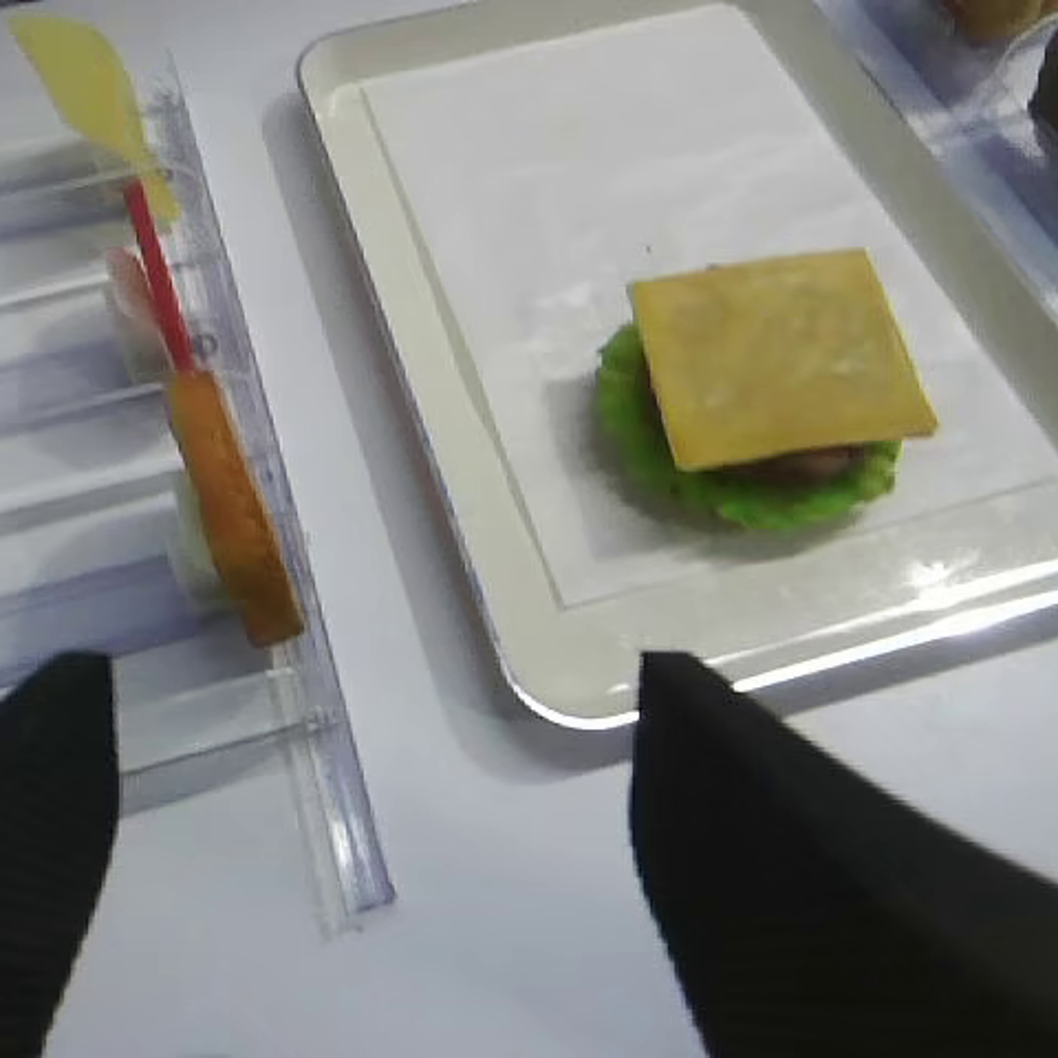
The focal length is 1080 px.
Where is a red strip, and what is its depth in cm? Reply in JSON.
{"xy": [157, 270], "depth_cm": 40.9}
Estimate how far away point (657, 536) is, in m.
0.407
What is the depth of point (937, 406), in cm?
43.1
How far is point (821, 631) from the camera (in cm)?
38.7
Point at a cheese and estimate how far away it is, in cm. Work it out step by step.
Position in the image: (779, 353)
Edges: (650, 378), (901, 338)
Apparent size = sqrt((901 - 650)**2 + (378 - 338)**2) = 254 px
True size ~ 9.2 cm
Depth = focal length * true size / apparent size = 1080 * 9.2 / 254 = 39.1 cm
